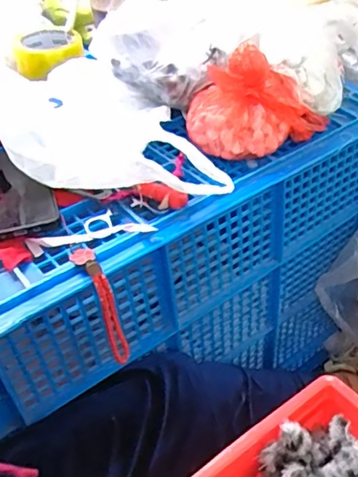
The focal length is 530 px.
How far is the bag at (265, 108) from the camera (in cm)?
64.3
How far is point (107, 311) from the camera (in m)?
0.533
